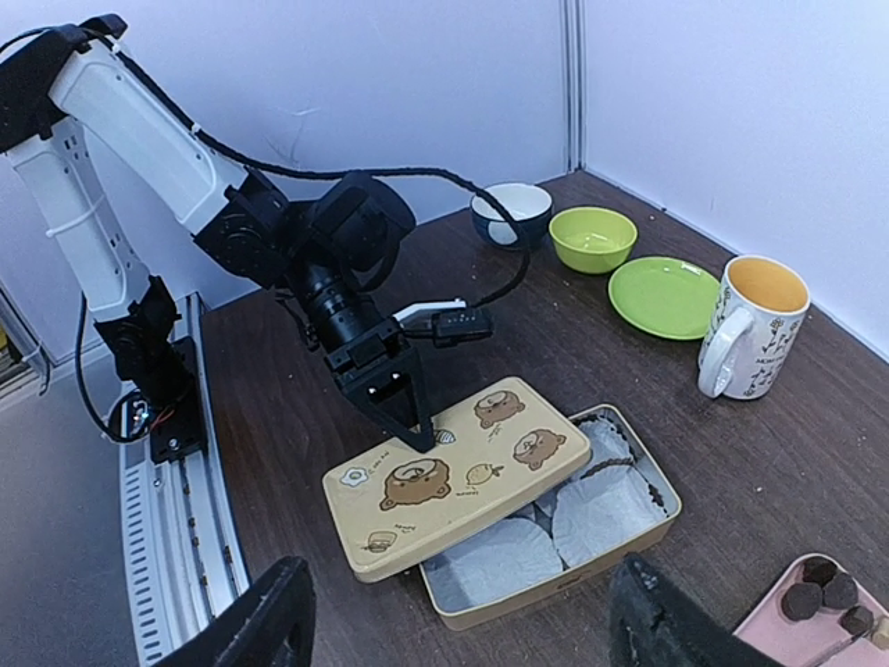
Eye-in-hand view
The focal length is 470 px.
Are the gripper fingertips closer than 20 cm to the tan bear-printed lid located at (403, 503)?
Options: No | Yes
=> No
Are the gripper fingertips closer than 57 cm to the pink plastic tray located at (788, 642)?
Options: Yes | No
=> Yes
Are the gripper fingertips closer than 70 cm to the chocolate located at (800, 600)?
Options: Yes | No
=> Yes
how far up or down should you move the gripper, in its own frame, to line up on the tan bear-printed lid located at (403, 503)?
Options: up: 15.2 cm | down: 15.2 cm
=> down: 15.2 cm
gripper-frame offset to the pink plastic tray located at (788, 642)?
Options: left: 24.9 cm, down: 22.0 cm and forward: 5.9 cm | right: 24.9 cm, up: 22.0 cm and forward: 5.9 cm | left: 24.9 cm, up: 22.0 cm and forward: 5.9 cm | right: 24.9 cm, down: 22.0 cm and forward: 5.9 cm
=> right: 24.9 cm, down: 22.0 cm and forward: 5.9 cm
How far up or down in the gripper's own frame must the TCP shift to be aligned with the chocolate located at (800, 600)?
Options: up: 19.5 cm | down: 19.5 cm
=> down: 19.5 cm
